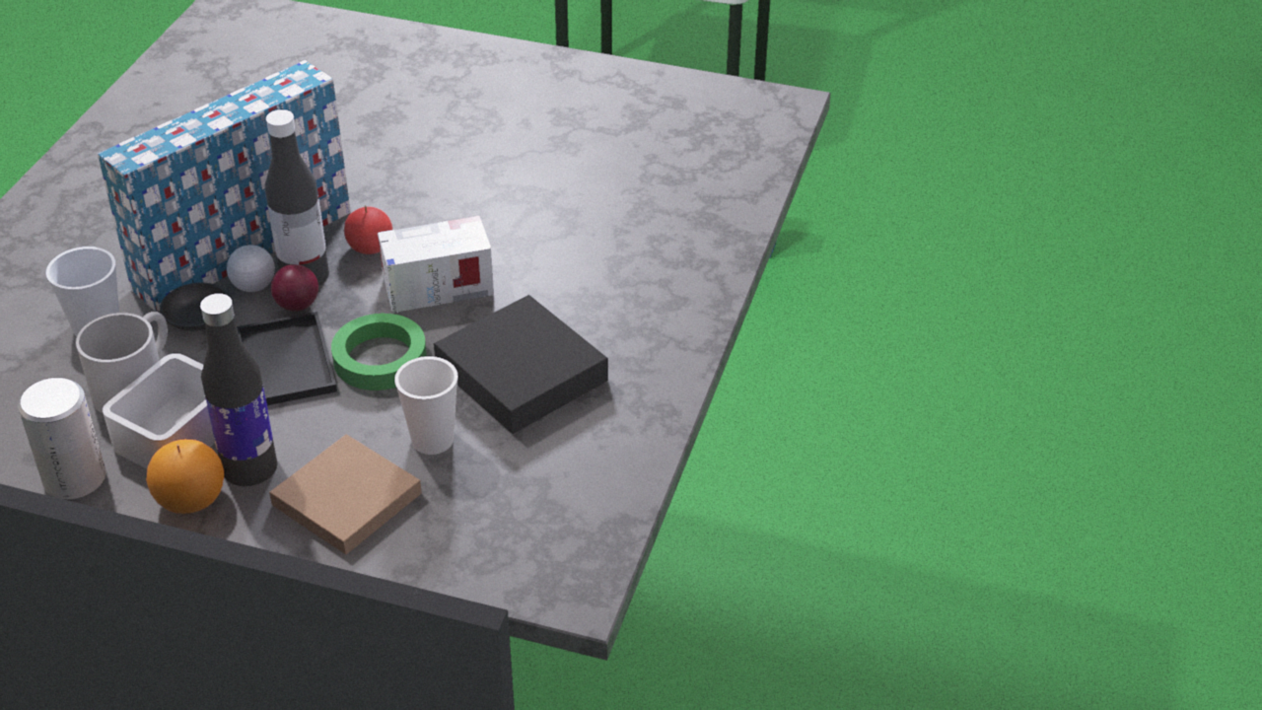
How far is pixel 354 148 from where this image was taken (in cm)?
230.5

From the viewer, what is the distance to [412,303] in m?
2.05

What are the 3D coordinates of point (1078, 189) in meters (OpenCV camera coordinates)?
(0.993, -0.367, 3.794)

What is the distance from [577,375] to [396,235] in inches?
11.97

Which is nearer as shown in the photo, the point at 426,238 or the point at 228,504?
the point at 228,504

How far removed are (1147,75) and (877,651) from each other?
1.95m

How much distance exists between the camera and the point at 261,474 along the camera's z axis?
1.83m

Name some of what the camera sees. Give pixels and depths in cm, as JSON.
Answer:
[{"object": "box", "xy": [436, 263], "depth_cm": 201.9}, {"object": "mug", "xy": [118, 344], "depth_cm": 194.3}]

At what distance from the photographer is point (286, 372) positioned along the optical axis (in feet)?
6.45

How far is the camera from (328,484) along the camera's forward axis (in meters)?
1.81

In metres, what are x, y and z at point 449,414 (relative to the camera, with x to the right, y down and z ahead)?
(-0.196, 0.064, 1.839)

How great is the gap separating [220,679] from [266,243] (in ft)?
2.74

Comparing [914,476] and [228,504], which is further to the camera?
[914,476]

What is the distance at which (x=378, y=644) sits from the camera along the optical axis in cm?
129.6

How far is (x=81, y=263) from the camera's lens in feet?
6.57

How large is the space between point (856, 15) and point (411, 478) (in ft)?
9.32

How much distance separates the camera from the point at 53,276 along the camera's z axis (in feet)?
6.48

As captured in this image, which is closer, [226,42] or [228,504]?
[228,504]
